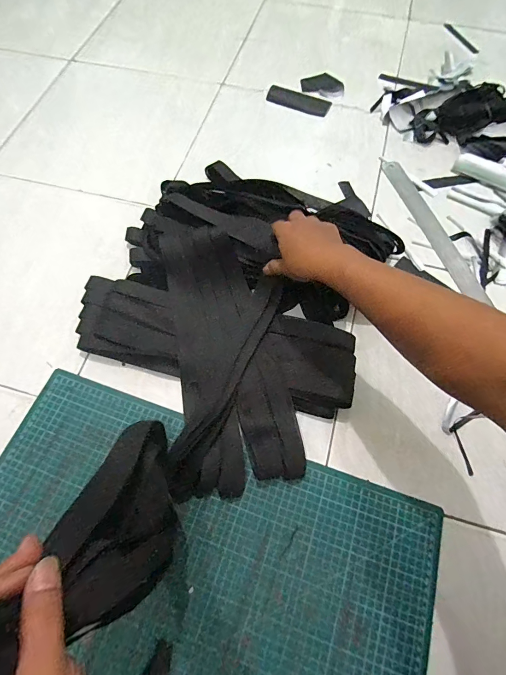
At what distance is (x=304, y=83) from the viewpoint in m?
0.824

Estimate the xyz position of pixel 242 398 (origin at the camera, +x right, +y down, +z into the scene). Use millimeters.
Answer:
(-15, 90, 528)

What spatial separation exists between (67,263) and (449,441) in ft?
2.263

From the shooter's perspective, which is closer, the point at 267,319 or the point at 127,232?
the point at 267,319

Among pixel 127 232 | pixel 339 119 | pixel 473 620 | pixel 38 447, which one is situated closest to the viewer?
pixel 473 620

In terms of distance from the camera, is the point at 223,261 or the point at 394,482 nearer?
the point at 394,482

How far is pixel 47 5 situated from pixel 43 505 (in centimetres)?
148.8

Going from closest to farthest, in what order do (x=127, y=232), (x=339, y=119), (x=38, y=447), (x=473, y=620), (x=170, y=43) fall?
1. (x=473, y=620)
2. (x=38, y=447)
3. (x=127, y=232)
4. (x=339, y=119)
5. (x=170, y=43)

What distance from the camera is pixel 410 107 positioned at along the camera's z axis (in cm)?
78.3

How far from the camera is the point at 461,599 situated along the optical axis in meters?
0.442

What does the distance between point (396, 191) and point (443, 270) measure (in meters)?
0.193

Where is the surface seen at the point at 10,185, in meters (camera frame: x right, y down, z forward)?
(-0.489, -0.306, 0.720)

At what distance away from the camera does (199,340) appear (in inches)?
21.61

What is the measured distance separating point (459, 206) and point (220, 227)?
18.21 inches

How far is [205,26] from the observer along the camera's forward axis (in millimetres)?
944

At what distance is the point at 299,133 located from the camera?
76.7cm

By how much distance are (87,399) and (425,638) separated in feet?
1.759

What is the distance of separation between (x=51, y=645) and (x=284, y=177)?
29.47 inches

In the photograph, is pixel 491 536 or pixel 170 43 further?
pixel 170 43

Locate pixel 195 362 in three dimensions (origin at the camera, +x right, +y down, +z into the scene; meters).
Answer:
(-0.087, 0.037, 0.540)

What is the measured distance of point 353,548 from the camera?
18.04 inches

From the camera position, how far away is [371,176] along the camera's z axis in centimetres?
72.1

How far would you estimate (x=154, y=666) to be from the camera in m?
0.413
